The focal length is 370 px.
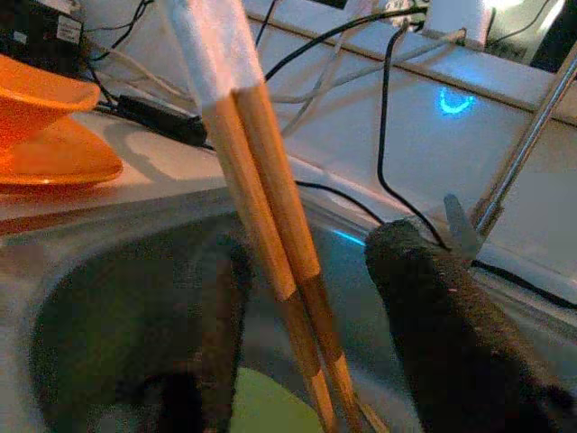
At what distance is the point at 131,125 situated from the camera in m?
0.517

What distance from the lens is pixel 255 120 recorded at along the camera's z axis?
0.070 meters

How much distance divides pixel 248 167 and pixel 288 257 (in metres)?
0.026

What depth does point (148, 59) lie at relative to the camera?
59.3 cm

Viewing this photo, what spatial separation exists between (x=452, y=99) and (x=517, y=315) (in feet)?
0.833

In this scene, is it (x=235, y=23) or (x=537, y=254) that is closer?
(x=235, y=23)

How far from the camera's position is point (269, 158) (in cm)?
7.5

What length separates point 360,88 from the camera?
469mm

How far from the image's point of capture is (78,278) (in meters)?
0.201

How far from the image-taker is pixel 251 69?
67 mm

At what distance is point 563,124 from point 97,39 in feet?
2.320

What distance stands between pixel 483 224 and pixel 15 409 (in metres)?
0.427

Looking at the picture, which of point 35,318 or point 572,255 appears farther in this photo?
point 572,255

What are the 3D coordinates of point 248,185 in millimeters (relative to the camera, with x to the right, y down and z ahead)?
(-8, -6, 76)

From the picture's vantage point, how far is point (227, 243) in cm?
9.9

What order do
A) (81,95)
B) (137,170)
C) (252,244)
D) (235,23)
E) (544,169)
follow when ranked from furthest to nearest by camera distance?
(544,169), (137,170), (81,95), (252,244), (235,23)

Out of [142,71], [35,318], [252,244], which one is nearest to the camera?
[252,244]

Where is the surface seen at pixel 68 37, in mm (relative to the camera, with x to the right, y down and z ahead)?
(-359, -285, 586)

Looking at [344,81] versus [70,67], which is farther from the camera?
[70,67]

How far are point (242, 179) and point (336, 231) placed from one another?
351 millimetres

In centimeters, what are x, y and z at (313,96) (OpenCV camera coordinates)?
(3.2, -15.0, 46.7)

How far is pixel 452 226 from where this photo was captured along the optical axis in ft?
1.284

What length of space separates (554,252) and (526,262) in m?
0.033
